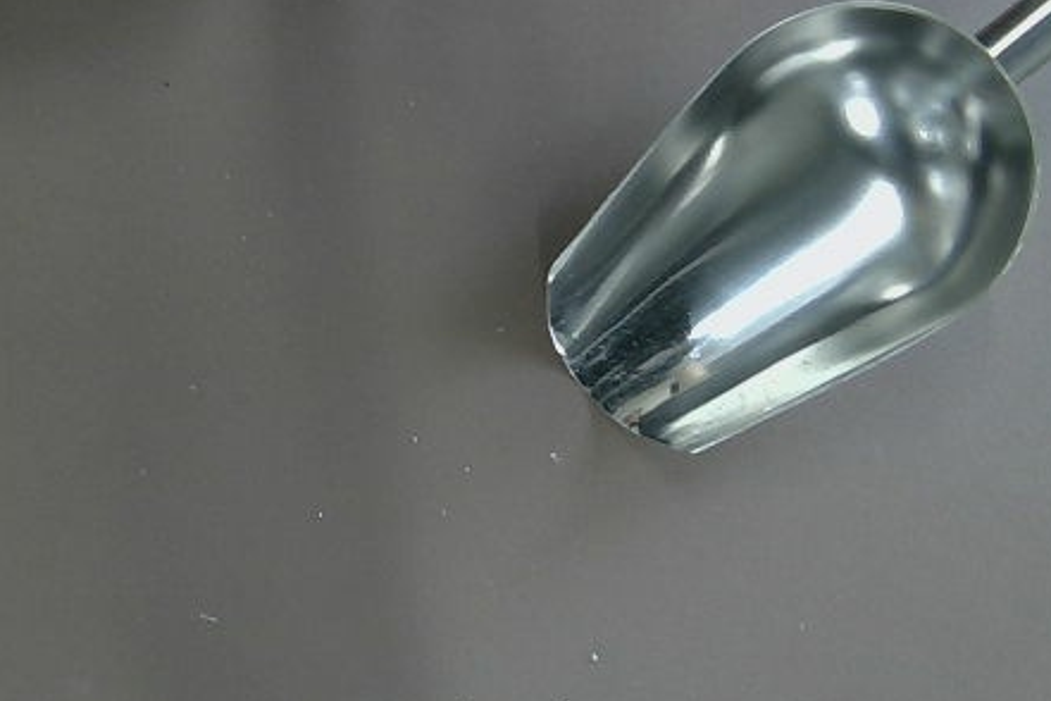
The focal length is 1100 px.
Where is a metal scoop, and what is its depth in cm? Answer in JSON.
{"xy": [797, 225], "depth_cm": 32.4}
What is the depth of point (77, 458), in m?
0.347
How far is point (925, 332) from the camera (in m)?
0.326
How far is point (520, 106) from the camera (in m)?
0.352
